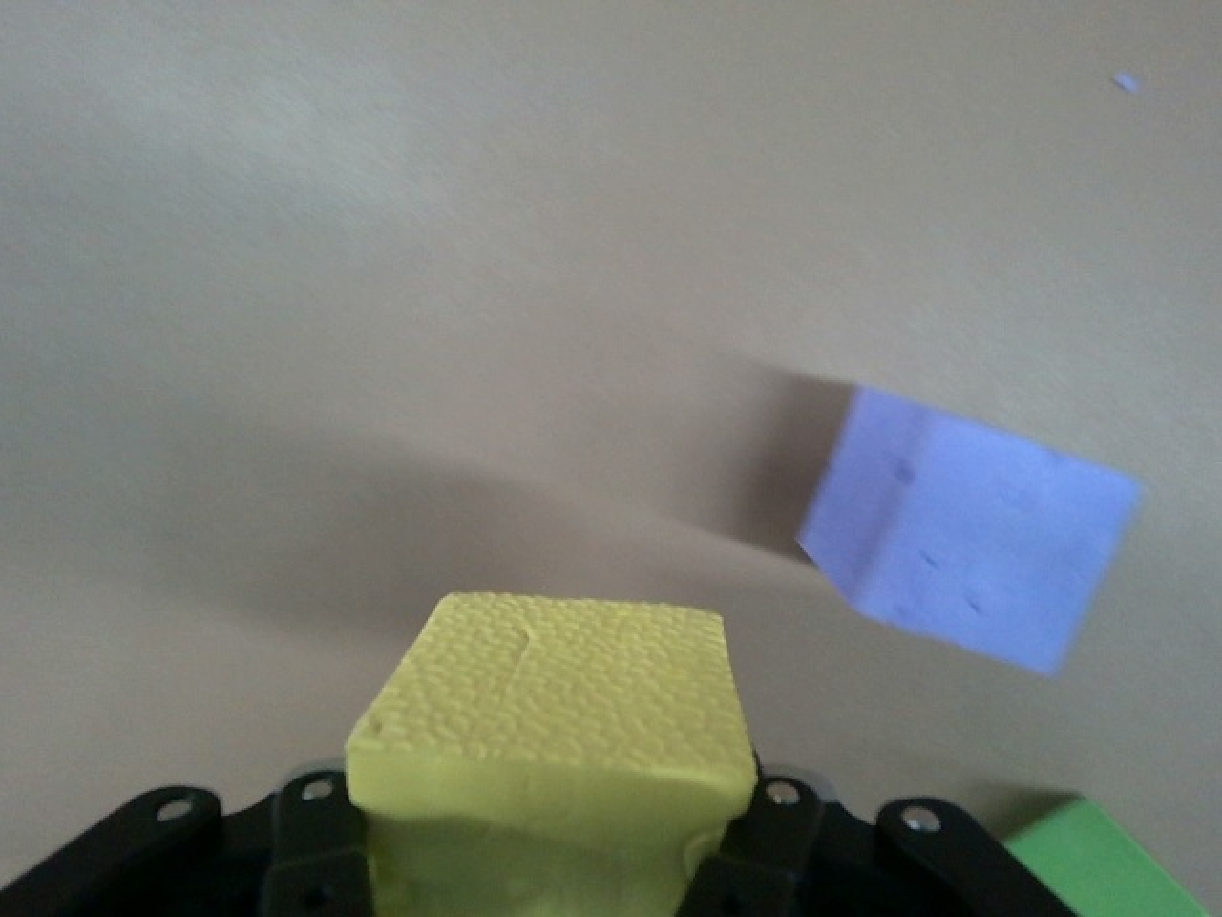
the purple foam cube aperture needed:
59 mm
farther from viewpoint the yellow block vs the purple foam cube:
the purple foam cube
